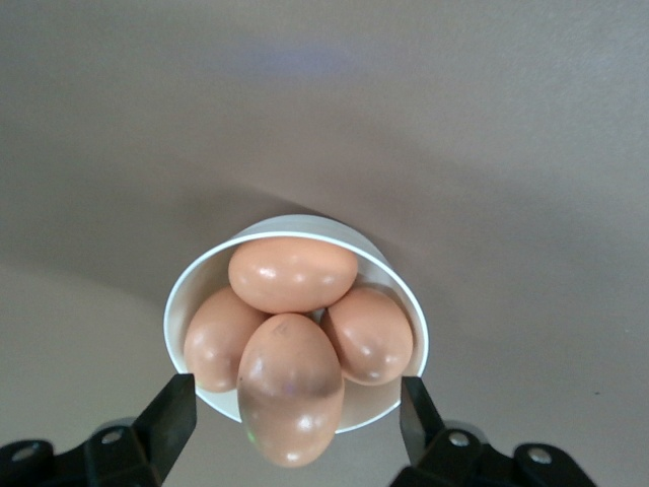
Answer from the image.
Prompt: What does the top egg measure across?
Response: 4.3 cm

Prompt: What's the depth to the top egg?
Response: 15.2 cm

